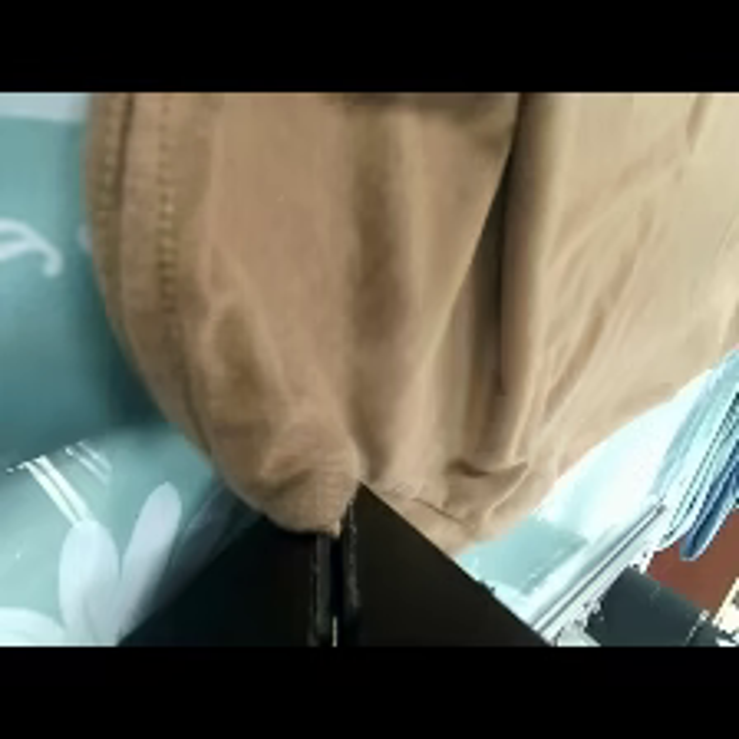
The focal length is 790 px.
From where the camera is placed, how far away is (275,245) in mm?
159

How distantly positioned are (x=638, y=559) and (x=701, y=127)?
518 millimetres

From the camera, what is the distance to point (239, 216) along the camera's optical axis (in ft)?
0.48

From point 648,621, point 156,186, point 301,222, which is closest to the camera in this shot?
point 156,186

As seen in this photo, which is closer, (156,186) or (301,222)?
(156,186)

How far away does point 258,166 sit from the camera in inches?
5.78

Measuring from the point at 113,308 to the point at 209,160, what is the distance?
3.1cm

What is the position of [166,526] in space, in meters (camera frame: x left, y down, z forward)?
(0.040, 0.032, 0.177)

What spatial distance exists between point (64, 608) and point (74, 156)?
9.3 cm

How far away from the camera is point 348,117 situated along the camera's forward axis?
159 millimetres

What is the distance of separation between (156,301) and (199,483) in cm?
5.6

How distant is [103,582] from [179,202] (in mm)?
85

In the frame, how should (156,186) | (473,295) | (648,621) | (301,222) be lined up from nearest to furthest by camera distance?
(156,186) → (301,222) → (473,295) → (648,621)

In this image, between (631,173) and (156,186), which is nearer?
(156,186)

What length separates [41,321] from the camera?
5.05 inches

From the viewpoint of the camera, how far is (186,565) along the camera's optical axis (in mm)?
190

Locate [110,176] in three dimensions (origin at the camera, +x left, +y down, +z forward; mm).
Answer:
(37, -33, 126)

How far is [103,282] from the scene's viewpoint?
5.37 inches

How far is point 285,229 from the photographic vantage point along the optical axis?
15.9cm

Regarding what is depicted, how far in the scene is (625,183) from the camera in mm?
296

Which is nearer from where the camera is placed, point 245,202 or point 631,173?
point 245,202

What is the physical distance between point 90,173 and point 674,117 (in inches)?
10.11

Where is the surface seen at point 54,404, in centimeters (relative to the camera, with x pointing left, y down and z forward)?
(5.0, 0.4, 13.8)
